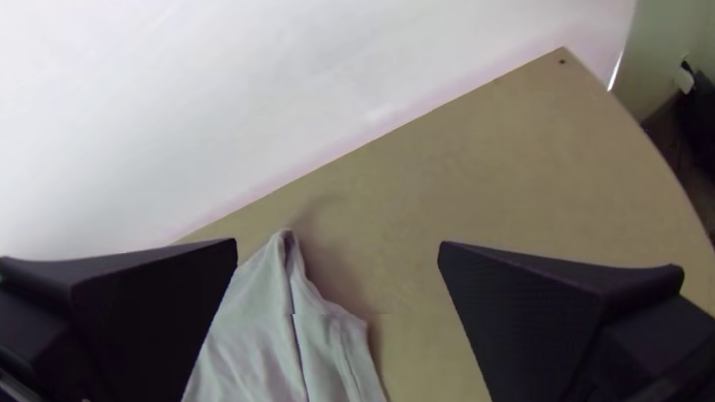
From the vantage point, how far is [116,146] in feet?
0.844

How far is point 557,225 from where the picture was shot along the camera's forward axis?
0.232 meters

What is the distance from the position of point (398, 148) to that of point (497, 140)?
3.78 inches

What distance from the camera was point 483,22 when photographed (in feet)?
0.928

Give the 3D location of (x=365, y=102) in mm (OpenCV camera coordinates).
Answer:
(9, -99, 322)

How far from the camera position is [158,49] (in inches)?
7.98

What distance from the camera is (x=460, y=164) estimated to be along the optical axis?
0.283 m

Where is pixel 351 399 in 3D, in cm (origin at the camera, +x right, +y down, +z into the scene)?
(-0.3, 16.6, 23.6)

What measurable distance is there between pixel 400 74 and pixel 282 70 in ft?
0.385

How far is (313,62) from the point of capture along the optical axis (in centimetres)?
26.7

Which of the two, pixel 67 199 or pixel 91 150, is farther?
pixel 67 199

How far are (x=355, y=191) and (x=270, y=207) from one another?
9.5cm

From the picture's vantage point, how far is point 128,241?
0.376 metres

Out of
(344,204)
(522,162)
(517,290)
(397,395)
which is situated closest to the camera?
(517,290)

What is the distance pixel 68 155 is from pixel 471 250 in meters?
0.365

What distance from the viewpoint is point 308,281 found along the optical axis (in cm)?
29.3

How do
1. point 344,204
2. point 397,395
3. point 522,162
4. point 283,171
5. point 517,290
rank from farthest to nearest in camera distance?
point 283,171
point 344,204
point 522,162
point 397,395
point 517,290

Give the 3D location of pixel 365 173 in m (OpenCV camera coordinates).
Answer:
(0.008, -0.027, 0.315)

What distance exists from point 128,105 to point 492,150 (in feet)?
1.084

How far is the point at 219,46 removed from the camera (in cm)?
22.4

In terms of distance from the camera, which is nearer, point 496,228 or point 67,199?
point 496,228

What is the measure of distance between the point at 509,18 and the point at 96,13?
39.0 cm

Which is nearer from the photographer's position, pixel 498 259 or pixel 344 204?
pixel 498 259
